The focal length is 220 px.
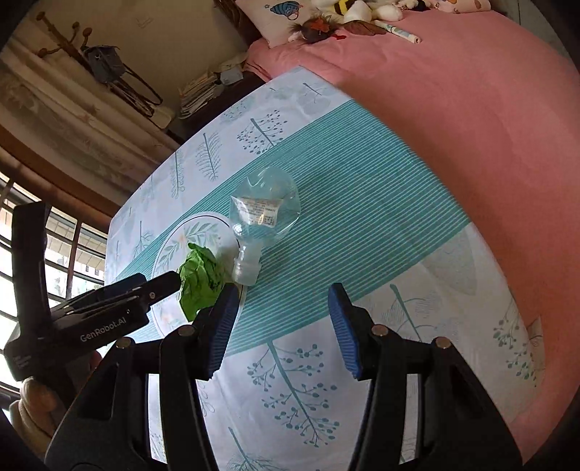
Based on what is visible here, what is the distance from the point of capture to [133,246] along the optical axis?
40.7 centimetres

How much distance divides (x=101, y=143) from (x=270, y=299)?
0.970 m

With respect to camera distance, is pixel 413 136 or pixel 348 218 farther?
pixel 413 136

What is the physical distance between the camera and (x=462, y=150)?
12.22 inches

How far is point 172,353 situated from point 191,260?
7.76 inches

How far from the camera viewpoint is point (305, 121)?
1.010 feet

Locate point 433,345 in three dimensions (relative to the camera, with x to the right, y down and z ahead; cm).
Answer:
(5.9, 4.7, 6.5)

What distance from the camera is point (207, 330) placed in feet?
0.267

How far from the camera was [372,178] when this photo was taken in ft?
0.743

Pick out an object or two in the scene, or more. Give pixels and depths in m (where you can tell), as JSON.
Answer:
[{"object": "bottle", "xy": [261, 225]}, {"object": "green paper", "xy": [199, 283], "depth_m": 0.231}, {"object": "pillow", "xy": [275, 21]}]

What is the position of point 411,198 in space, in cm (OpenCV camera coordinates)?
(12.9, -2.9, 19.9)

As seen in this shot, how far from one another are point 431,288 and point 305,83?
15.23 inches

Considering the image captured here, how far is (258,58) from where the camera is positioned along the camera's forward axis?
34.02 inches

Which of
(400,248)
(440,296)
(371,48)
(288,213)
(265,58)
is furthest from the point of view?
(265,58)

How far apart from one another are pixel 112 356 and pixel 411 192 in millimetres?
258

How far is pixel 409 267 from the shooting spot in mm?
177

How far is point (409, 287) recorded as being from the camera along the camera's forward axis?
0.561ft

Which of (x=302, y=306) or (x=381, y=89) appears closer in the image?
(x=302, y=306)
